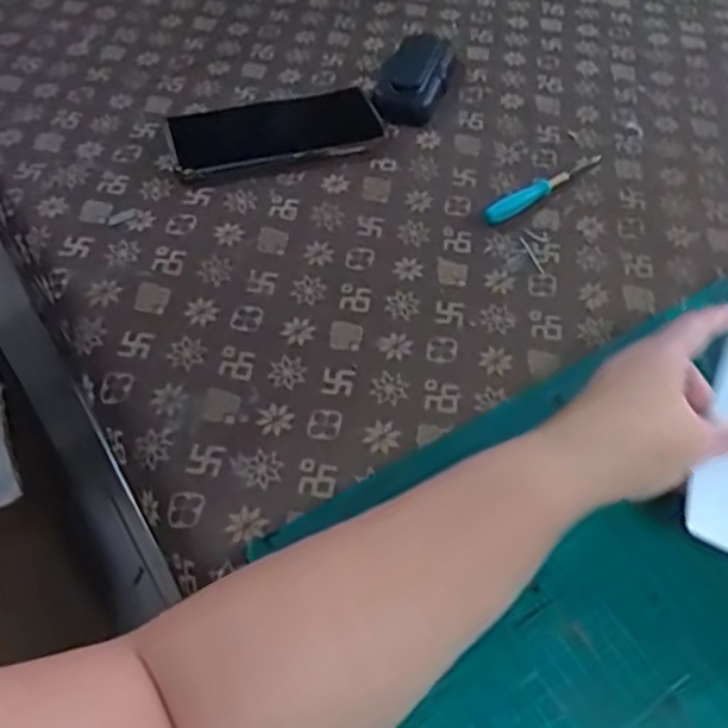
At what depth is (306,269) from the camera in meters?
0.529

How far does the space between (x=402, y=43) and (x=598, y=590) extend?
0.501 meters

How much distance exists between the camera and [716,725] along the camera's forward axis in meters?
0.366

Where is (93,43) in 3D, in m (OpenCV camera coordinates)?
(-0.246, -0.292, 0.689)

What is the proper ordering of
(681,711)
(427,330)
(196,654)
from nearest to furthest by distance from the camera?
(196,654), (681,711), (427,330)

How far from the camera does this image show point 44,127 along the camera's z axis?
613mm

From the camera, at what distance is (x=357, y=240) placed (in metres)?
0.548

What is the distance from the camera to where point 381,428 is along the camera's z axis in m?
0.461

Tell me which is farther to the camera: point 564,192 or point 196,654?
point 564,192

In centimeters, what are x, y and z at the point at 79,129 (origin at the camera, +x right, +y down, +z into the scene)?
(-22.8, -18.8, 61.1)

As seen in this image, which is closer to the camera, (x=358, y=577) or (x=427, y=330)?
(x=358, y=577)

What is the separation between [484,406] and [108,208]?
30.4 centimetres

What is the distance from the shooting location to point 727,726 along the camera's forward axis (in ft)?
1.199

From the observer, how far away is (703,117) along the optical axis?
641mm

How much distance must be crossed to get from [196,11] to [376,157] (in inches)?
11.50

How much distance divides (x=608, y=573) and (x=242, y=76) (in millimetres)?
496

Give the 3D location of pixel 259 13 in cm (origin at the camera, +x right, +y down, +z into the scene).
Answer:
(-10.2, -34.3, 74.1)

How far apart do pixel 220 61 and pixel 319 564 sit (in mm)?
498

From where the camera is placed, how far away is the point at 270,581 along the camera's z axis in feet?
1.132

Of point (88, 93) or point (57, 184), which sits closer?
point (57, 184)

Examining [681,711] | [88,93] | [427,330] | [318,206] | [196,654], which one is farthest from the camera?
[88,93]

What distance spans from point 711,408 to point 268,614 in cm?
24.9

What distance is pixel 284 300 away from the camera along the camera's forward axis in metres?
0.515
